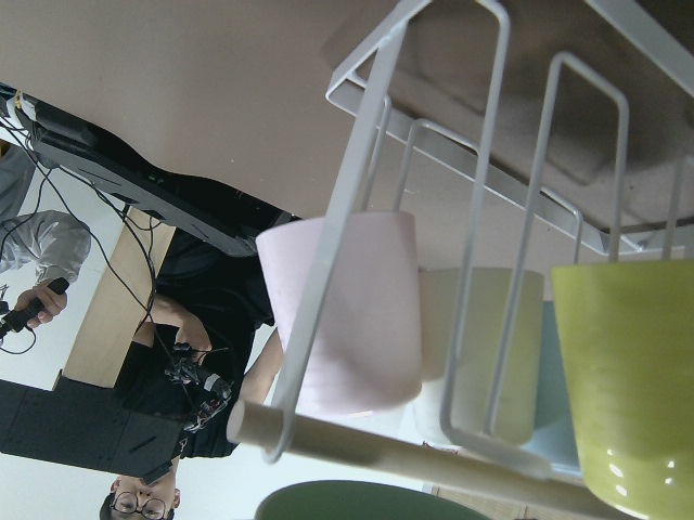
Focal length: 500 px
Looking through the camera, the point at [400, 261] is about 8.3 inches away.
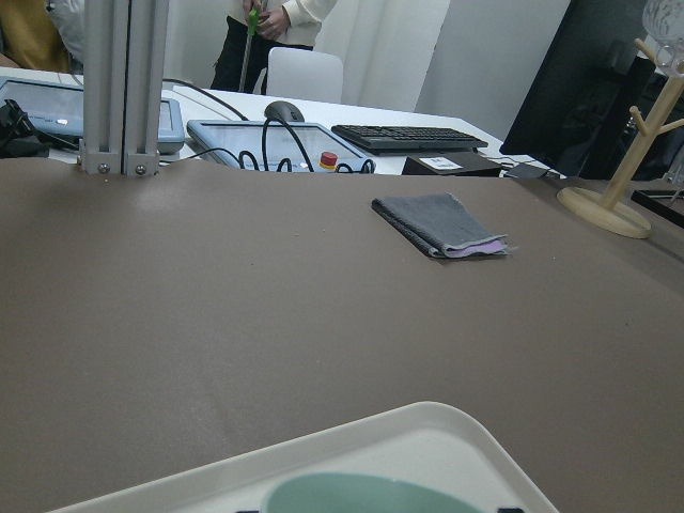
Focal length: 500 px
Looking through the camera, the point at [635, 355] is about 17.8 inches away.
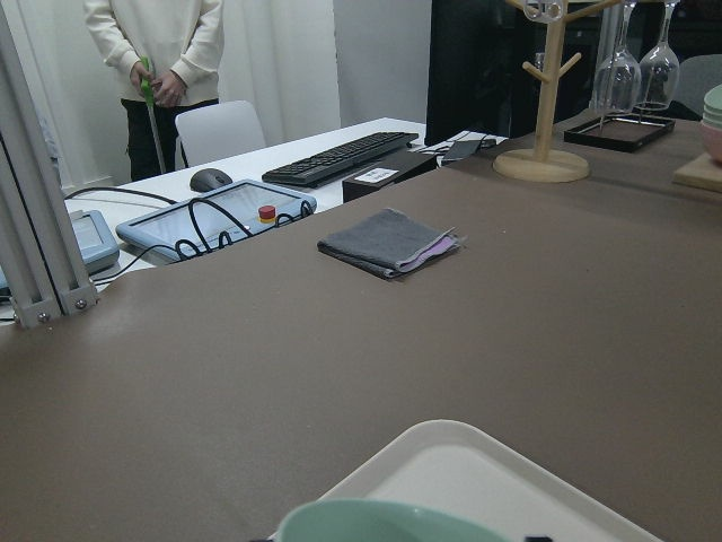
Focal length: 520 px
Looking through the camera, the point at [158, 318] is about 19.4 inches away.
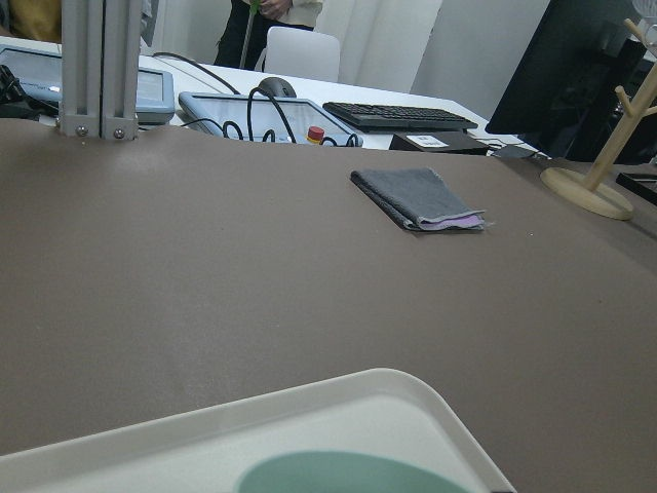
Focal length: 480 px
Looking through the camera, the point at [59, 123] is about 17.9 inches away.
